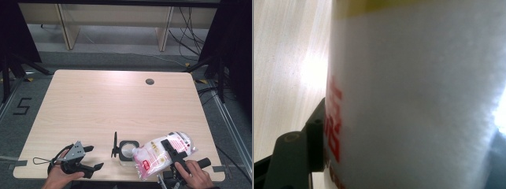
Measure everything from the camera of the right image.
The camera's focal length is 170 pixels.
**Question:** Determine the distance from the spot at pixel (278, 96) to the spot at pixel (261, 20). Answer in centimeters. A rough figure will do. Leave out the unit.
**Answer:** 8

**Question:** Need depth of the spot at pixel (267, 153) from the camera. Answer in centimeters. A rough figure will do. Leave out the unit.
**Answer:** 19

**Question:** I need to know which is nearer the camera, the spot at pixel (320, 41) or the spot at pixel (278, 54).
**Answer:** spot at pixel (278, 54)

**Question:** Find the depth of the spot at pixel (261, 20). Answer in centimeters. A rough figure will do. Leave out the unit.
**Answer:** 15

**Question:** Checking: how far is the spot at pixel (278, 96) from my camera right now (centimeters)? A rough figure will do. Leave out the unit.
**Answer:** 19

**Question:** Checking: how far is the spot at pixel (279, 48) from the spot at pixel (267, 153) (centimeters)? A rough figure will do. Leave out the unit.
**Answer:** 12

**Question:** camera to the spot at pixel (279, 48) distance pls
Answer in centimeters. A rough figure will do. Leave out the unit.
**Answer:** 18

